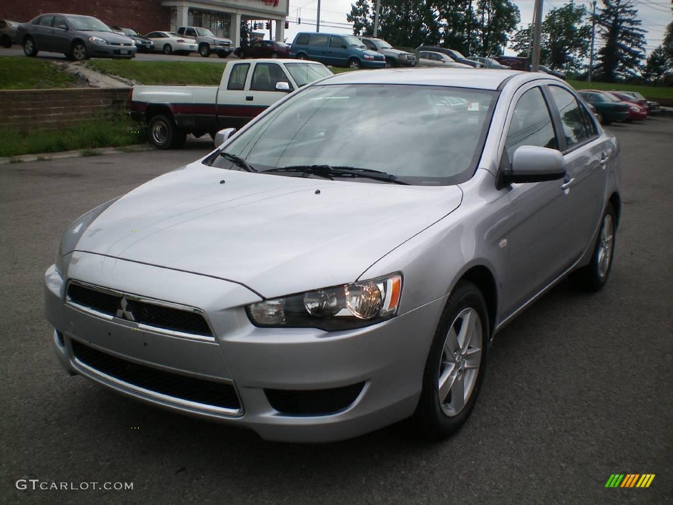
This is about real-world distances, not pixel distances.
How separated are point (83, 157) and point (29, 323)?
9846 mm

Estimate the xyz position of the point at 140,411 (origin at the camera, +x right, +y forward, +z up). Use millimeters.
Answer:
(-933, 3414, -761)

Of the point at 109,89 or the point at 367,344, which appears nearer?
the point at 367,344

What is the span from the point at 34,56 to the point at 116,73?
6330mm

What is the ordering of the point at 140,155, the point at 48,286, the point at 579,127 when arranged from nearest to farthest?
the point at 48,286 → the point at 579,127 → the point at 140,155

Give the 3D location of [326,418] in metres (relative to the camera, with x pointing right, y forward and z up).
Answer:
(-0.04, 2.68, -0.62)

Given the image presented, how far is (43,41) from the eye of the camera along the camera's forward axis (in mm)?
25656

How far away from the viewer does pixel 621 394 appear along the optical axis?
3.75 meters

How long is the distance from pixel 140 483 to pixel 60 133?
44.6 ft

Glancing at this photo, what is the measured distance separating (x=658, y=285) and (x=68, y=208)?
252 inches

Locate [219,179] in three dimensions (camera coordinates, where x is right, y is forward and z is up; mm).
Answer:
(-627, 3822, 388)

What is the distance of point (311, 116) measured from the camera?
4.32m

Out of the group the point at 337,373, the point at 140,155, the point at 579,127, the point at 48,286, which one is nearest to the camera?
the point at 337,373

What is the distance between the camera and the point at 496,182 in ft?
11.8

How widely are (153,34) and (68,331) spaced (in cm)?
4245

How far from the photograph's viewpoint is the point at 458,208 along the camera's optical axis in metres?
3.27

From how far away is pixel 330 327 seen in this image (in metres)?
2.61

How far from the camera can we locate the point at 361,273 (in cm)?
267

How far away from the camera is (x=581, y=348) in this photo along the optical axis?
4.40 metres

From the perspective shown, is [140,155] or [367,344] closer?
[367,344]

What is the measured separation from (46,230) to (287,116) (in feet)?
12.8

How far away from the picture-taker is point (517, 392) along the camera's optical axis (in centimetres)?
376

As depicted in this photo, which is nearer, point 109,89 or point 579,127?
point 579,127
